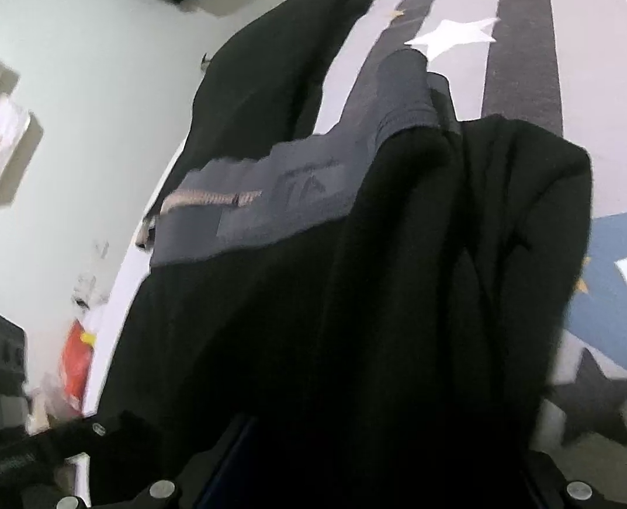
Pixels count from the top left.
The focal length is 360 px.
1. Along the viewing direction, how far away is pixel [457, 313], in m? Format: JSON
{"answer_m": 0.090}
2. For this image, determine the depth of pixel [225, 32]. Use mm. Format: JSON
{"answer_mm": 1780}
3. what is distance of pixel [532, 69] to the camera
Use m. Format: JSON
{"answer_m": 0.134}
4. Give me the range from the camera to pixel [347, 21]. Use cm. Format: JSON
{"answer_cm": 28.4}
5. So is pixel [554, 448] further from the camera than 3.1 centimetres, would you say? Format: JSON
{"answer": true}
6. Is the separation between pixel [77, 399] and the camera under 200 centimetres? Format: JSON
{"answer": true}
